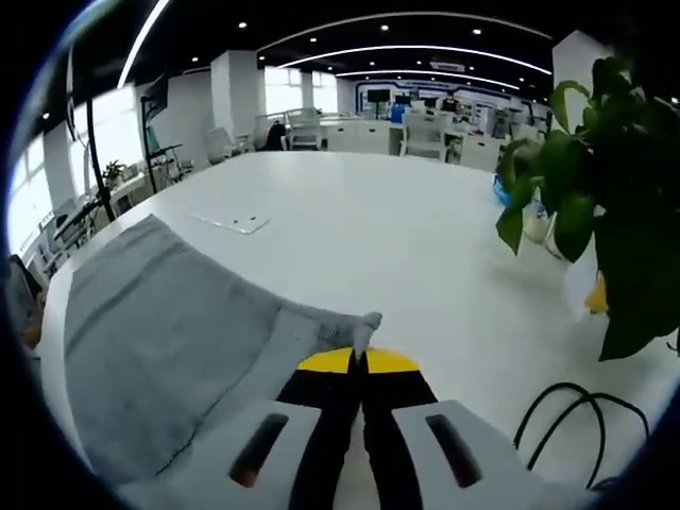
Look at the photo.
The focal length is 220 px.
I need to know which is nearer the camera, the spot at pixel 189,276 or the spot at pixel 435,136.
the spot at pixel 189,276

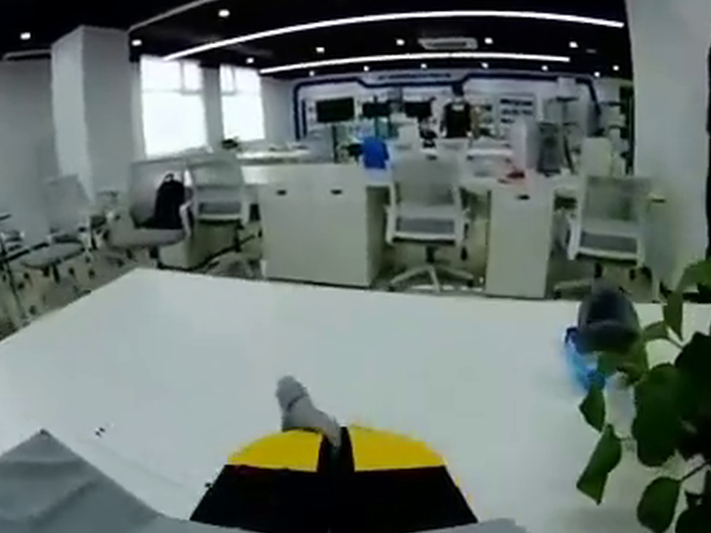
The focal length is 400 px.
I need to know which is nearer the camera, the spot at pixel 461,255 or the spot at pixel 139,38.
the spot at pixel 461,255

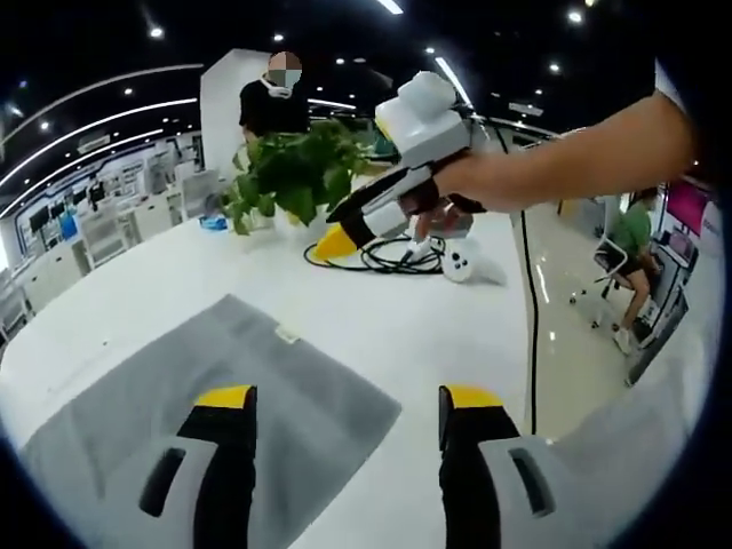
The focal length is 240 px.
I need to know which is nearer the camera, the spot at pixel 532,192 or the spot at pixel 446,261.
the spot at pixel 532,192

